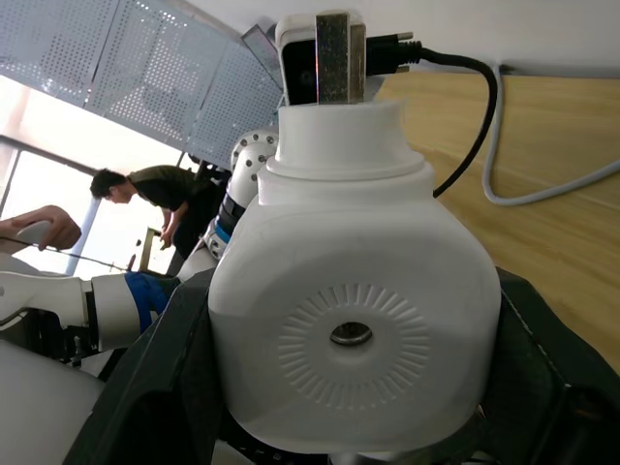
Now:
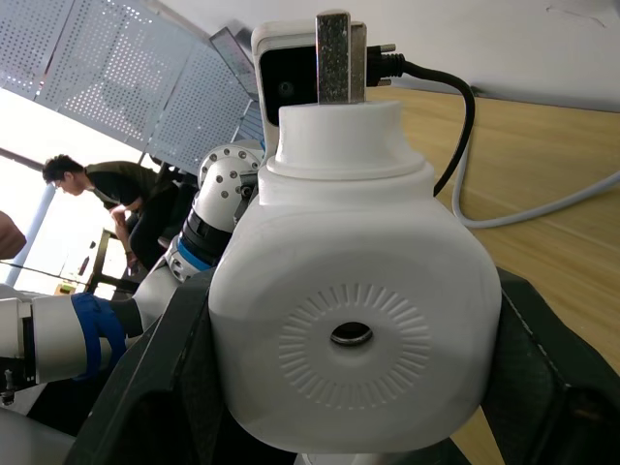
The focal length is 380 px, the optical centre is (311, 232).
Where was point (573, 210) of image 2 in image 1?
[608, 182]
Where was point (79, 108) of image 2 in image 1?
[123, 113]
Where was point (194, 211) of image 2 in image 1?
[228, 195]
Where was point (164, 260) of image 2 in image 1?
[203, 241]
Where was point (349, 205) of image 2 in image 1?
moved
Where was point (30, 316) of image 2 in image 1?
[91, 291]
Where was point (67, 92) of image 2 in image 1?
[111, 98]
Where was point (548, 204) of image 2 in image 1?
[581, 178]
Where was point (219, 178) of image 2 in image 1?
[248, 162]
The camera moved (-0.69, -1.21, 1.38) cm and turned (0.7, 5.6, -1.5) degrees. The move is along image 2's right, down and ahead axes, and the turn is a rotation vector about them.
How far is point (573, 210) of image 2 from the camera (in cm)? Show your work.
Match in image 1: (608, 182)
Lens distortion: small
With the camera's turn undone = (608, 182) rotated by (-0.7, -5.6, 1.5) degrees = (553, 197)
Disparity in x = 553 - 573 = -20 px
Pixels from centre = 553 - 311 = 242 px
Depth = (focal length * move right - pixels from centre * move ahead) / disparity = (380 * (-0.69) - 242 * 1.38) / (-20) = (-262.2 - 333.96) / (-20) = -596.16 / (-20) = 29.8 cm
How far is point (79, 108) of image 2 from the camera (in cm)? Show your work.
Match in image 1: (123, 113)
Lens distortion: small
With the camera's turn undone = (123, 113) rotated by (-0.7, -5.6, 1.5) degrees = (79, 106)
Disparity in y = 106 - 108 = -2 px, too small to triangulate
Estimated depth ≈ 123.9 cm
